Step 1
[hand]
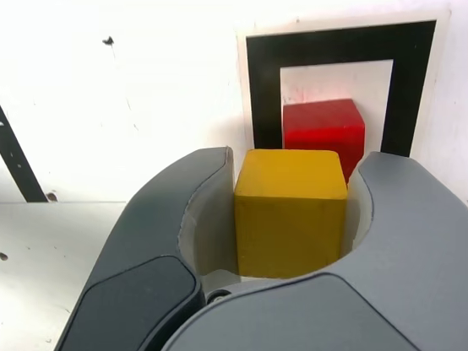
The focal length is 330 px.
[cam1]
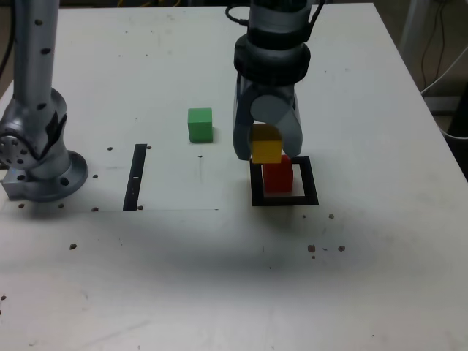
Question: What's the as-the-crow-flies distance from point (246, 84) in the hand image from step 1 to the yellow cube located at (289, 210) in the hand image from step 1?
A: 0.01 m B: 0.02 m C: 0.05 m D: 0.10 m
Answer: D

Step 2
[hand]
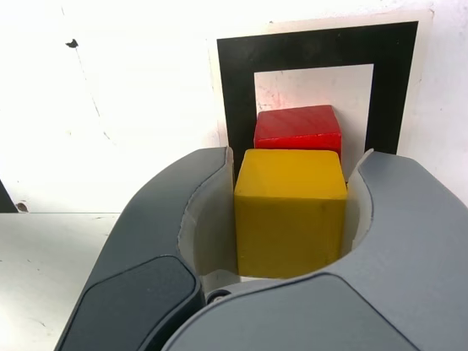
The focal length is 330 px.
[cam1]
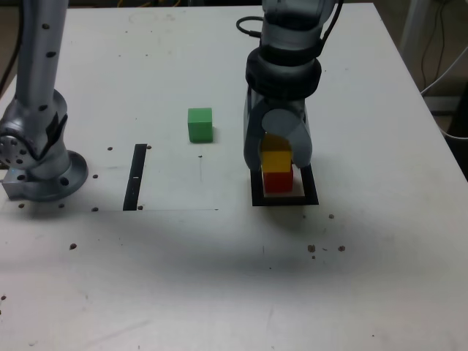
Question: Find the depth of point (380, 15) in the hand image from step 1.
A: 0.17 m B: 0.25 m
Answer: A

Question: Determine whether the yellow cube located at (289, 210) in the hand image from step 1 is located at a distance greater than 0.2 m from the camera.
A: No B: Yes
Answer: A

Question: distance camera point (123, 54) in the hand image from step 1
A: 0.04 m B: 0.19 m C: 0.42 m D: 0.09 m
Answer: B

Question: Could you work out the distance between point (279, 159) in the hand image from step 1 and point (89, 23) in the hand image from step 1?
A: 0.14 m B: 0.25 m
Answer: A

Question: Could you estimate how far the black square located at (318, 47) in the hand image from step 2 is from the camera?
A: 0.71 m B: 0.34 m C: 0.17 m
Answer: C

